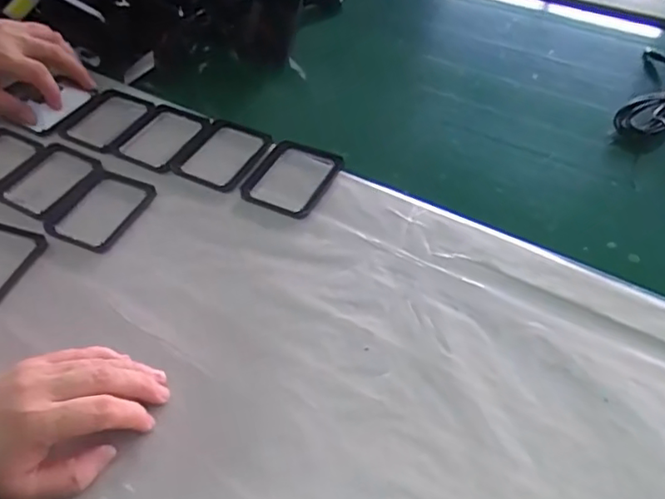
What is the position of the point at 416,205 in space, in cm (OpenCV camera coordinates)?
(7.2, -3.8, 52.1)

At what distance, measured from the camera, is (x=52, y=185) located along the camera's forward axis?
1.784 ft

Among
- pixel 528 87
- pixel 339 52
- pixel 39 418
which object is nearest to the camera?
pixel 39 418

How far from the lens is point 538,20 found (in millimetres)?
787

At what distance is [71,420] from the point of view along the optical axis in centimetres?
34.4

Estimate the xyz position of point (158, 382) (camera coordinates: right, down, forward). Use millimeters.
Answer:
(-117, 89, 399)

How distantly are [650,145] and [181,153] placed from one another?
0.453m

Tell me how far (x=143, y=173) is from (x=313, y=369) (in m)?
0.260

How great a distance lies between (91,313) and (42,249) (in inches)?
3.66

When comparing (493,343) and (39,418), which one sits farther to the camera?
(493,343)

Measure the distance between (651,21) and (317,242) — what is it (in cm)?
57.7

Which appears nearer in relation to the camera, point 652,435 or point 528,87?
point 652,435

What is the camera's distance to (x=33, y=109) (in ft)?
1.914

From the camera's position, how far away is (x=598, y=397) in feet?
1.295

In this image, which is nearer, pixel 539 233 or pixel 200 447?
pixel 200 447

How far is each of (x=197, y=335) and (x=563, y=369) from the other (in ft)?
0.832

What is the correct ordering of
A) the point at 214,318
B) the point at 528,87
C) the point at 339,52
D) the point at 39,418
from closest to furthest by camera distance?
the point at 39,418 < the point at 214,318 < the point at 528,87 < the point at 339,52

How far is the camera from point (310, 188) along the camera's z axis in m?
0.533

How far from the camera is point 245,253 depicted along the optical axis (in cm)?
49.0

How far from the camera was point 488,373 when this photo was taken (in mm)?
404

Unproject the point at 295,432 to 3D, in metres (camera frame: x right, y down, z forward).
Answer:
(-0.024, 0.116, 0.378)

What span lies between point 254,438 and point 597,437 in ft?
0.694

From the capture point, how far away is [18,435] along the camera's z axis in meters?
0.342
